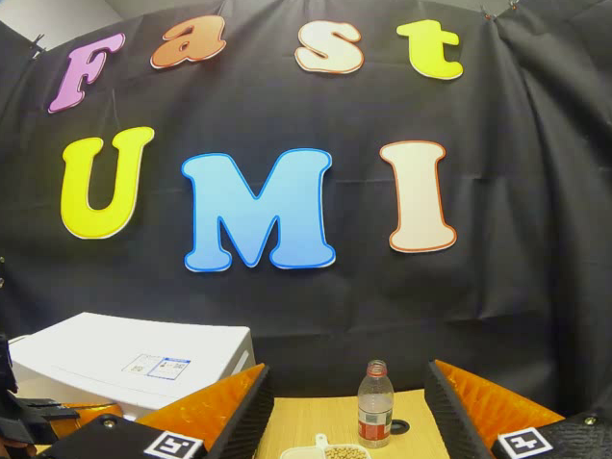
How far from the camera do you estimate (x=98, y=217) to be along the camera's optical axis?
684 mm

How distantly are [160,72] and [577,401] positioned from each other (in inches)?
59.35

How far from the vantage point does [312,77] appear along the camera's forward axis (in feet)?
2.366

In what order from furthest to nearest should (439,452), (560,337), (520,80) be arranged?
(520,80), (560,337), (439,452)

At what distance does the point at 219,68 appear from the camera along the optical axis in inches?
28.08

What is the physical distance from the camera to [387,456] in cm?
39.5

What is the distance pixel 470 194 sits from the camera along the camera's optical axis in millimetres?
697

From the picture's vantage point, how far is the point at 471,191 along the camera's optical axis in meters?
0.696

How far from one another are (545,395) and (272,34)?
1370mm

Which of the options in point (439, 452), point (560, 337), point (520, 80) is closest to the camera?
point (439, 452)

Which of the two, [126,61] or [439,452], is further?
[126,61]

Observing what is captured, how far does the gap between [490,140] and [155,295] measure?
0.991 m

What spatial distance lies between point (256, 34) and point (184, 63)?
0.742ft

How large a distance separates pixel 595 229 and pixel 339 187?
63.7 centimetres

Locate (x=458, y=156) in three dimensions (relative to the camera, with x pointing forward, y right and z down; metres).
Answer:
(0.710, 0.390, -0.221)

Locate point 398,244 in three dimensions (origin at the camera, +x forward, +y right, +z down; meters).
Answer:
(0.702, 0.218, 0.041)

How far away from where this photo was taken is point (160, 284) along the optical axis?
69.6cm

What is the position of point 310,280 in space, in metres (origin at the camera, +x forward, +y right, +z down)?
(0.703, 0.009, 0.133)

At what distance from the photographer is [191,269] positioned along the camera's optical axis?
2.303 feet

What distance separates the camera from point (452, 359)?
67.2cm

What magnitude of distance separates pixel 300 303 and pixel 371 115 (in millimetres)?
552

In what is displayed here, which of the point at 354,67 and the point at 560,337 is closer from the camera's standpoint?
the point at 560,337

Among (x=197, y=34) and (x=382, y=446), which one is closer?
(x=382, y=446)
